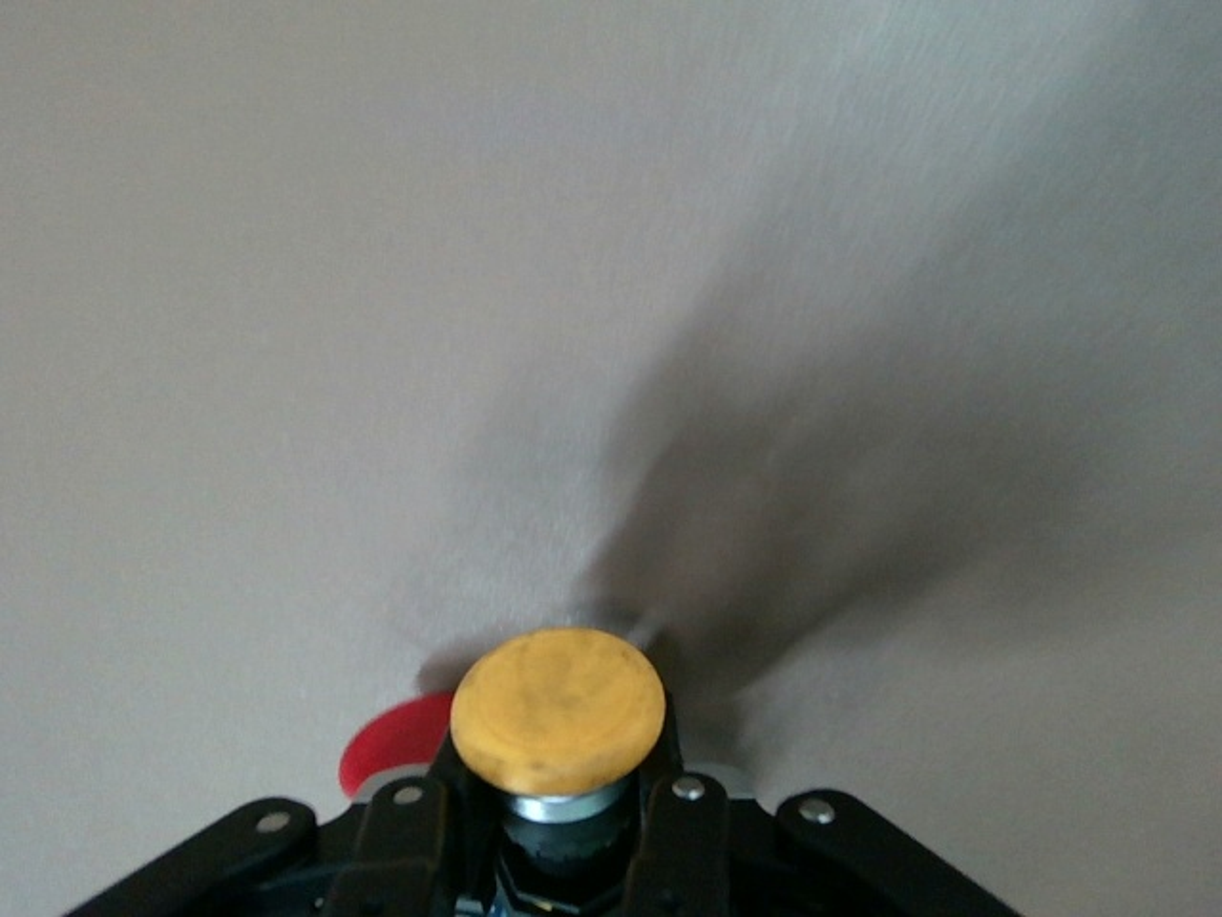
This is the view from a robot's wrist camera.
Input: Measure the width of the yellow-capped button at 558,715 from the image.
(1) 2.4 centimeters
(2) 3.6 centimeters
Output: (2) 3.6 centimeters
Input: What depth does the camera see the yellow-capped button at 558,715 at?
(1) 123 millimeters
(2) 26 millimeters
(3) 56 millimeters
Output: (1) 123 millimeters
